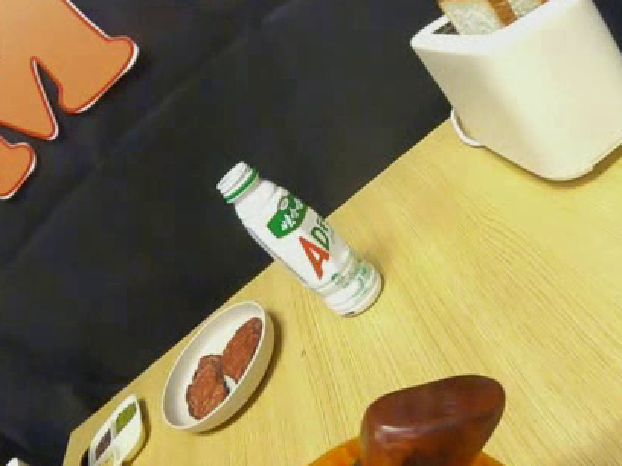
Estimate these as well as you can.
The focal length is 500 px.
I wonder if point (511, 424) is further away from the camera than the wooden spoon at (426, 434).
yes
